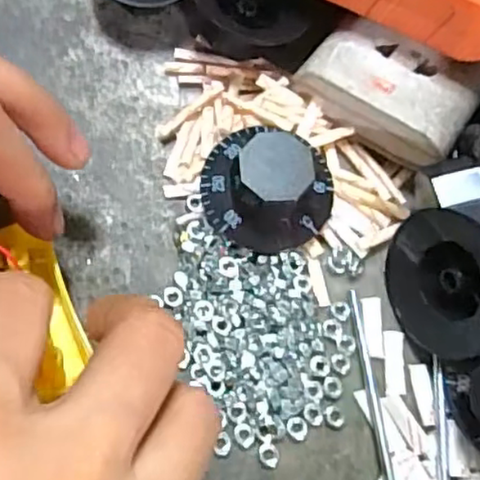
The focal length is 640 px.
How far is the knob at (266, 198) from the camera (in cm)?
22.9
